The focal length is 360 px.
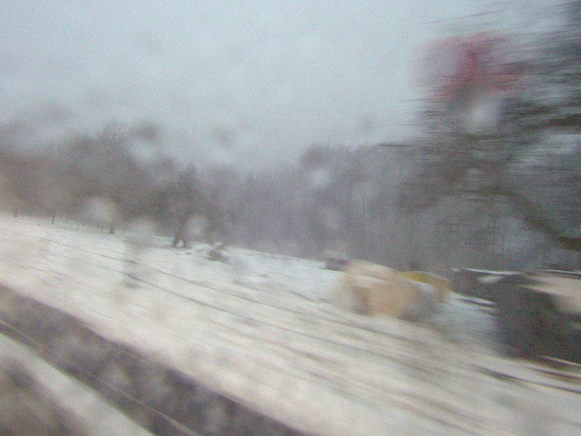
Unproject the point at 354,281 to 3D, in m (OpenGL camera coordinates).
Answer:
(1.53, -1.46, -8.69)

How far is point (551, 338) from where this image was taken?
5.60 metres

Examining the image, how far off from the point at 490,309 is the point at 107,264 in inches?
592

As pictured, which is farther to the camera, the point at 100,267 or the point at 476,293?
the point at 476,293

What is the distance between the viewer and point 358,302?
8.76m

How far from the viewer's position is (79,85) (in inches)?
39.8

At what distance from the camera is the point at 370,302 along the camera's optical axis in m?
8.03

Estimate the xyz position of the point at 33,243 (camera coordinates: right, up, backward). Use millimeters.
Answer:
(-7025, -683, -9656)

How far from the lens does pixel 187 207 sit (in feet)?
77.4

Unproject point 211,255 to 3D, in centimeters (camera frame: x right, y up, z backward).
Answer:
(-365, -166, -1659)

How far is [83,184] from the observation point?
25.7m

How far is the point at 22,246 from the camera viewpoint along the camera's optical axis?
28.1 feet

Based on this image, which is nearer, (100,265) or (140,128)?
(140,128)

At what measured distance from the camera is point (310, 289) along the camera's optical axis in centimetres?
1158

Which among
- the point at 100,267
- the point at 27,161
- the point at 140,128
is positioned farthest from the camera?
the point at 27,161

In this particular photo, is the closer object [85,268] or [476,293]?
[85,268]

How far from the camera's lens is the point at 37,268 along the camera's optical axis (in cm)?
605

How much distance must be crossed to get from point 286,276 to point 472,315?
7.02 meters

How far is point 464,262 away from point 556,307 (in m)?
4.69

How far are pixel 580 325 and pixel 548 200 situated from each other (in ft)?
9.47

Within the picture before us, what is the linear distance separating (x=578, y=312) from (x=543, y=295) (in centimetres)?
47

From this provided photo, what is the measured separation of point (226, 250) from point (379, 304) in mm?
11760

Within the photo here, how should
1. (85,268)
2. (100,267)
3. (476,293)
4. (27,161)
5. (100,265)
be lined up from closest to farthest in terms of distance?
(85,268)
(100,267)
(100,265)
(476,293)
(27,161)
